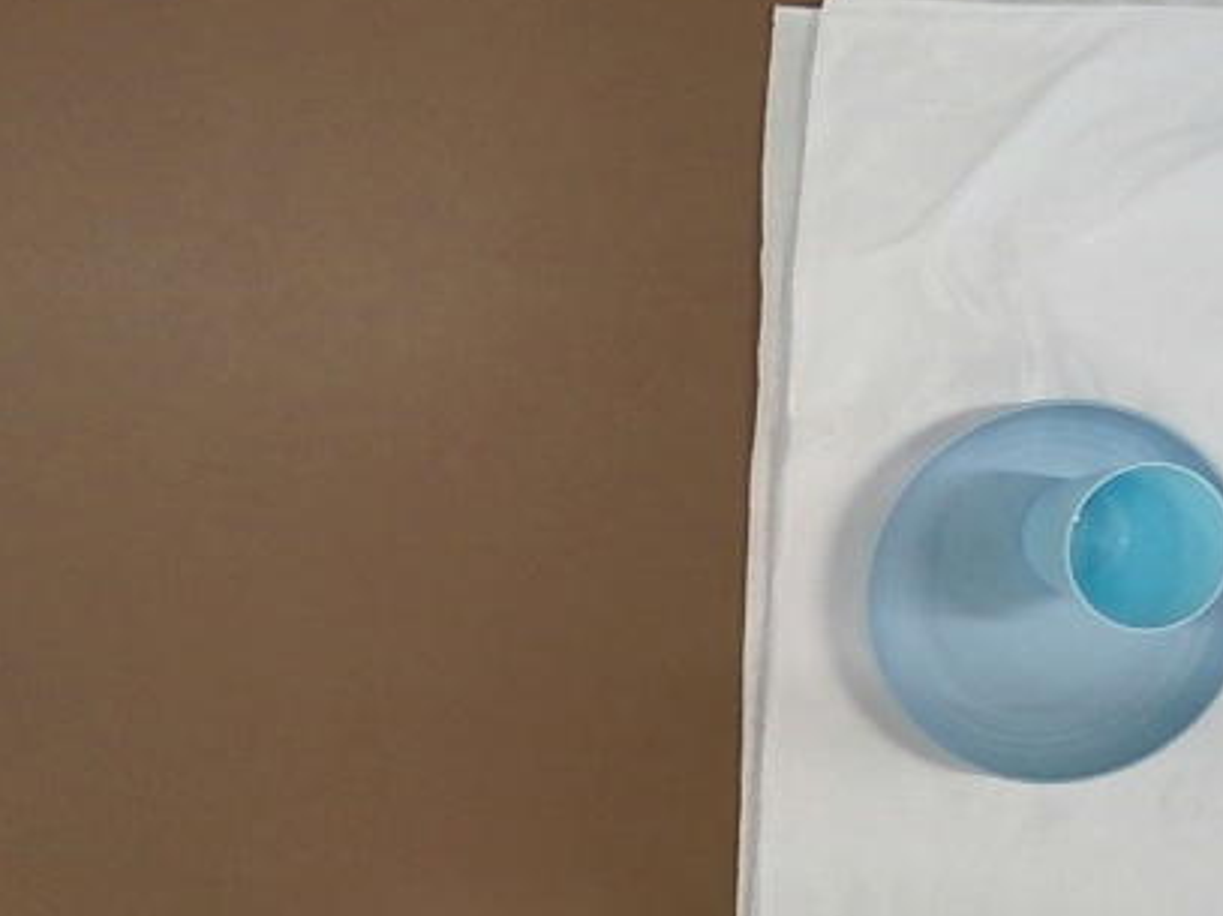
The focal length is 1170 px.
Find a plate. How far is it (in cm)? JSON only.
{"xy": [972, 656], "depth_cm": 61.0}
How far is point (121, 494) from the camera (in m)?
0.624
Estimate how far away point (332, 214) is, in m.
0.599
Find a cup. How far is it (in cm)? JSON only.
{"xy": [1152, 548], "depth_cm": 56.8}
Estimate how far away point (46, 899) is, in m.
0.658
